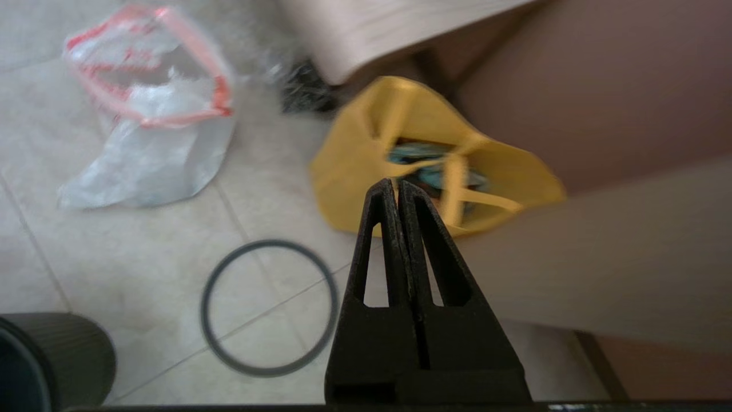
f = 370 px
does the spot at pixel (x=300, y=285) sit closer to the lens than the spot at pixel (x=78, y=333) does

No.

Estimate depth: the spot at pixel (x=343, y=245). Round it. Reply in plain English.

The camera is 0.77 metres from the spot at pixel (x=343, y=245).

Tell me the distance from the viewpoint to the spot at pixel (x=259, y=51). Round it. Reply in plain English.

0.69 metres.

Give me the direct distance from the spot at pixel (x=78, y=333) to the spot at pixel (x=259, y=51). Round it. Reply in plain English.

Around 0.54 metres, point to point.

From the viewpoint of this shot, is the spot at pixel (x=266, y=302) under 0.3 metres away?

No.

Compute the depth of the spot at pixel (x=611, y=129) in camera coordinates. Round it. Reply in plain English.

I'd say 0.68 metres.

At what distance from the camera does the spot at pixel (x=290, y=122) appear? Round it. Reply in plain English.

I'd say 0.78 metres.

